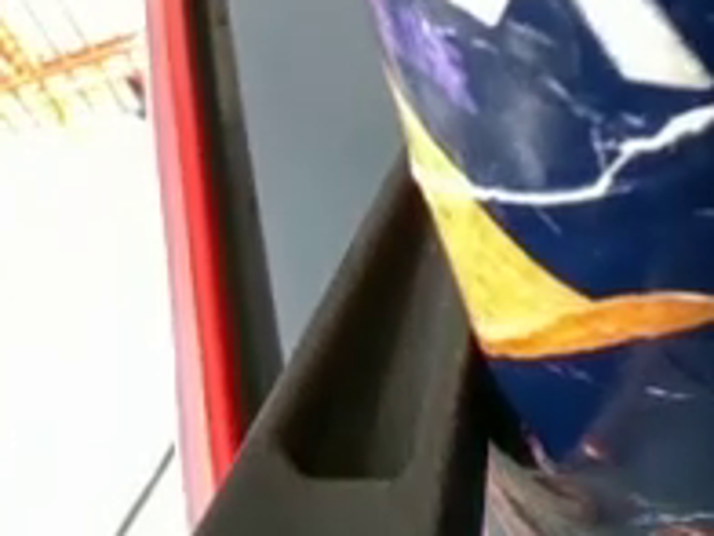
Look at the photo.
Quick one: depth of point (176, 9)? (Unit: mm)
Maybe 256 millimetres.

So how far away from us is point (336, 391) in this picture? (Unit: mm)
It's about 93 millimetres away.

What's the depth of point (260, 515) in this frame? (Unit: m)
It's roughly 0.084 metres from the lens.

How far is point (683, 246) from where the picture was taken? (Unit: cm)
About 6.6 centimetres from the camera.

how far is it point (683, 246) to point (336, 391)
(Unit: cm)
Close to 3.5 centimetres.

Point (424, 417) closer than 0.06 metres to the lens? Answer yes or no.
no

